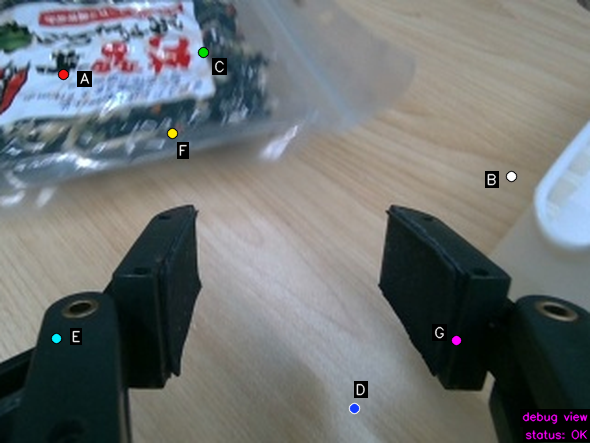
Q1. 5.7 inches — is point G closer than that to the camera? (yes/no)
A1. yes

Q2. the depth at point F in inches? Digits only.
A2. 6.7

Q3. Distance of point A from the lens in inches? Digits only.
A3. 6.8

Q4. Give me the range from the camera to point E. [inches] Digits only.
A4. 2.2

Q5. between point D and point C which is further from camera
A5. point C

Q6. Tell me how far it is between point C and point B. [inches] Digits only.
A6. 6.4

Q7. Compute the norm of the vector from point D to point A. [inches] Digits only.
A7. 7.1

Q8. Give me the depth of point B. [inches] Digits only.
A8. 8.0

